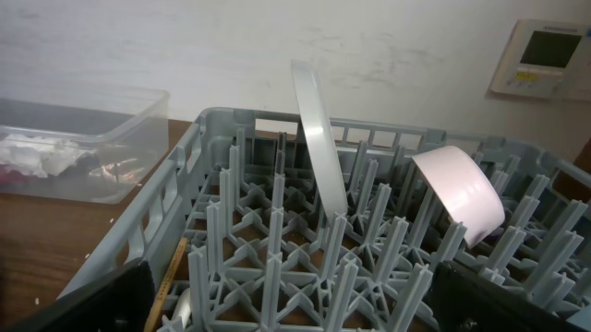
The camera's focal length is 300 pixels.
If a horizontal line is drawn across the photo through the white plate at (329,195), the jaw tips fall below it.
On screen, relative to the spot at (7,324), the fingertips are higher.
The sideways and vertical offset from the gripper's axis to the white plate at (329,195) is 32 millimeters to the right and 66 millimeters down.
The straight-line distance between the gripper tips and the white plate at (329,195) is 180 millimeters.
